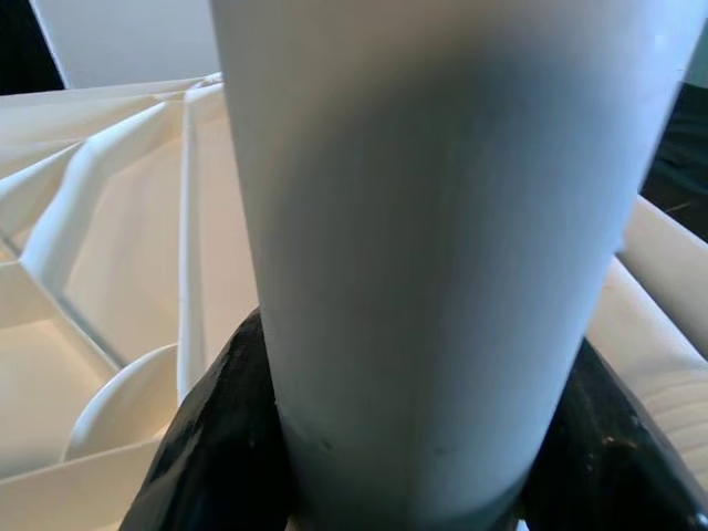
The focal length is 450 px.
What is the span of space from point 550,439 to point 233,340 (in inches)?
1.90

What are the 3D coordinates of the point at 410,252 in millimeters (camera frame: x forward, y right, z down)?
(47, 6, -1)

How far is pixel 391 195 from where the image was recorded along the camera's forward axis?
0.147ft

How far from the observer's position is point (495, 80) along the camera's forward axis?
39mm

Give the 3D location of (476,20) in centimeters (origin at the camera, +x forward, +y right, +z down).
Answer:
(3.8, 1.0, -2.1)

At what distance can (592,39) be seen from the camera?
0.128 ft

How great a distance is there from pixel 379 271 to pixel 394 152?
0.013 meters

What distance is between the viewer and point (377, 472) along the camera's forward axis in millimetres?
55

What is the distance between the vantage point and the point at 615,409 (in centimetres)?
5.8

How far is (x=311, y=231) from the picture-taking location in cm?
5.1

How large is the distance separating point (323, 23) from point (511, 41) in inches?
0.66

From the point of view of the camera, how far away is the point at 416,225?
1.80 inches

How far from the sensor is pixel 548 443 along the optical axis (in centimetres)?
6.0

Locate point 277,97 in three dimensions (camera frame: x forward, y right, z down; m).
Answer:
(0.046, -0.008, -0.017)

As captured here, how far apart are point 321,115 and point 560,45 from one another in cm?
2.2

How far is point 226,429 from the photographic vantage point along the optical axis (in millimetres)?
57
